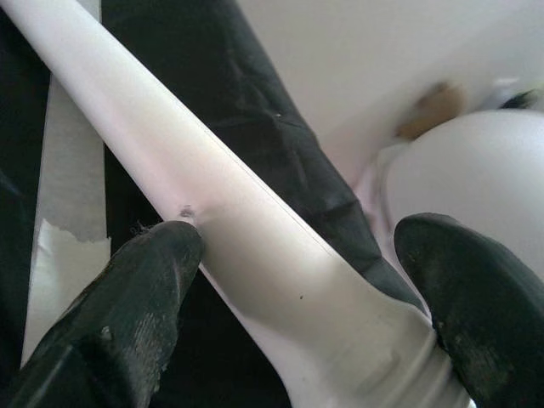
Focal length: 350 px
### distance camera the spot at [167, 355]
Roughly 8.1 cm from the viewpoint.

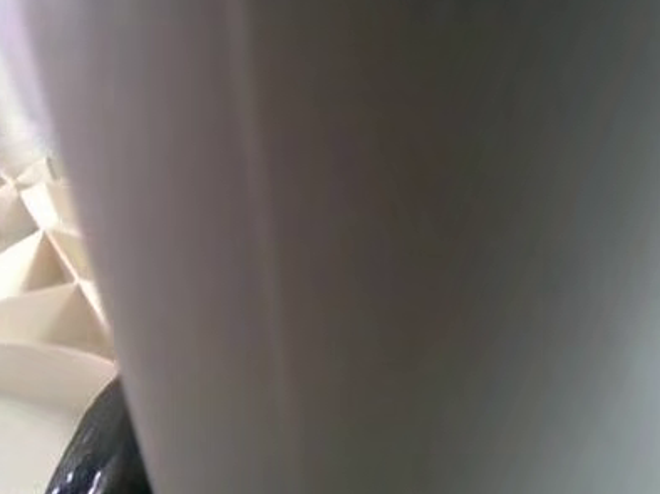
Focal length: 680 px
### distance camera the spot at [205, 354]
Roughly 6.3 cm from the viewpoint.

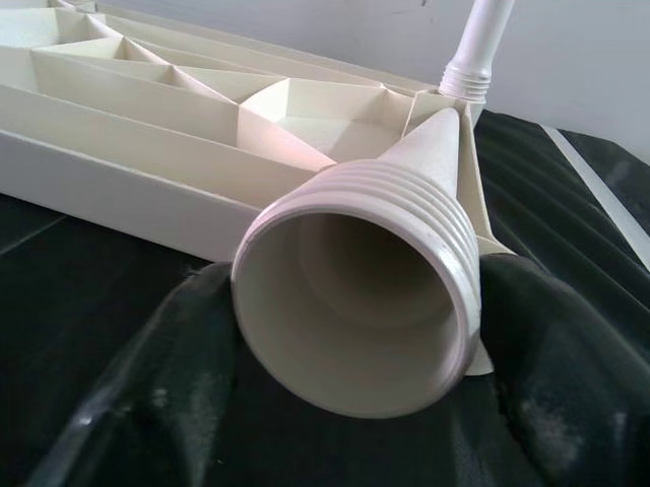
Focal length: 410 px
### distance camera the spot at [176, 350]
Roughly 6.2 cm from the viewpoint.

